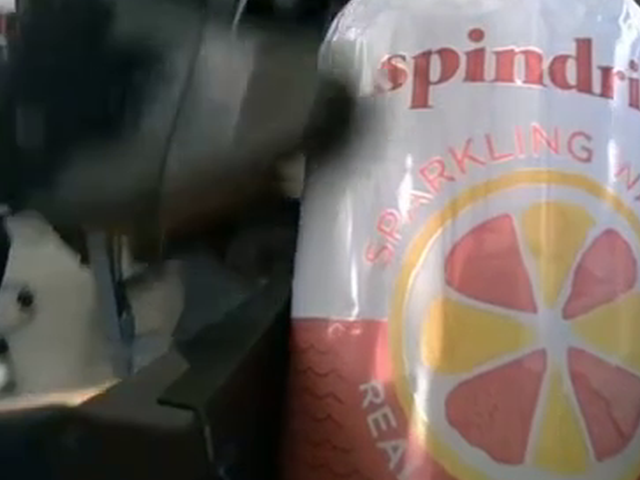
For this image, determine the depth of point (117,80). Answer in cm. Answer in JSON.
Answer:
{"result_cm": 11.9}
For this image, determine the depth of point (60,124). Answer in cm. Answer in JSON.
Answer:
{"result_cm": 12.1}
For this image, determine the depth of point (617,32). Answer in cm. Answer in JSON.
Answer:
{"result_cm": 8.1}
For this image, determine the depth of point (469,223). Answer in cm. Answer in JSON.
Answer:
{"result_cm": 7.5}
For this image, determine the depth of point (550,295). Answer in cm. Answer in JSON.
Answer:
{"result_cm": 7.2}
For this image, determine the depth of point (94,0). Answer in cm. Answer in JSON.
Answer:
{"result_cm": 11.6}
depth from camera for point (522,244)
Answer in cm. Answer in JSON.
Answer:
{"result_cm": 7.3}
